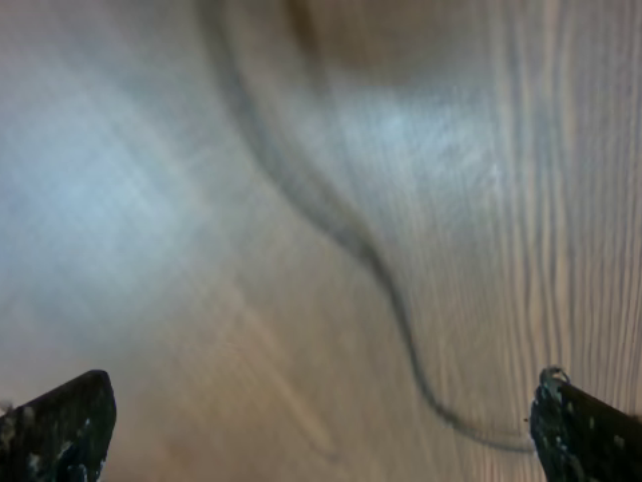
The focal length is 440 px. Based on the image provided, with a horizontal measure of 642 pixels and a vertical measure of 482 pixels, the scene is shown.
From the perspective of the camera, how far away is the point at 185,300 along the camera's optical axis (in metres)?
0.23

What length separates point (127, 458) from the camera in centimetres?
32.1

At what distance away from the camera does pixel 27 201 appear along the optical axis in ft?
0.67

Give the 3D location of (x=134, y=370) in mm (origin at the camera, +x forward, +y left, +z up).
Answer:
(267, 114, -79)

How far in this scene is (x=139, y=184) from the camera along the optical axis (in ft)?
0.64

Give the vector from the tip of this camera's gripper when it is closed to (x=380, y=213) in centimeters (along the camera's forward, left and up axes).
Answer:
(10.6, -2.7, 4.7)

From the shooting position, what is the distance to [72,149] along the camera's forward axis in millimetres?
188

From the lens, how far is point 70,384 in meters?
0.08

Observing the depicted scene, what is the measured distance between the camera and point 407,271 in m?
0.22

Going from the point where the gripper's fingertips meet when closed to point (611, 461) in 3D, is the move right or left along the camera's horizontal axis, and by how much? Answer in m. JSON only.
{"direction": "right", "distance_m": 0.047}

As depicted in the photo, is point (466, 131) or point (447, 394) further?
point (447, 394)

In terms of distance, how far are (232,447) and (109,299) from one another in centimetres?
14.7

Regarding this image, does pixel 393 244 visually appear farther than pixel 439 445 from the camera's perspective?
No

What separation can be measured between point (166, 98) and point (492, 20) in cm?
12.8

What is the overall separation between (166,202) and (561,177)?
178 mm

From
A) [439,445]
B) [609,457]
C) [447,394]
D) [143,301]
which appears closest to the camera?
[609,457]

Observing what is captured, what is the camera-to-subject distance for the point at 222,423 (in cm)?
29.4

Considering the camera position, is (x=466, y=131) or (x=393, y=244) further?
(x=393, y=244)

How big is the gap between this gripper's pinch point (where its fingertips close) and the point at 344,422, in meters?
0.21

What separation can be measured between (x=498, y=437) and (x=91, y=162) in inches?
11.76

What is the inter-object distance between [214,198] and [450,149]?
0.11 metres

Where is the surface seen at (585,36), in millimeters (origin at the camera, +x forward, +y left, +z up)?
(158, -98, 76)

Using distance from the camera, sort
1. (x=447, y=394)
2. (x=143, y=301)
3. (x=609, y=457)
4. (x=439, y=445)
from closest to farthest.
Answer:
(x=609, y=457), (x=143, y=301), (x=447, y=394), (x=439, y=445)

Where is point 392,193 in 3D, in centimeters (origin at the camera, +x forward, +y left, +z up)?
(19.5, -3.2, 2.1)

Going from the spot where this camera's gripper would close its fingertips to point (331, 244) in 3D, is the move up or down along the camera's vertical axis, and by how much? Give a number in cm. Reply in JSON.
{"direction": "up", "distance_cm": 3.2}

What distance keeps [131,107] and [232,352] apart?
0.476ft

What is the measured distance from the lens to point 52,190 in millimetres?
199
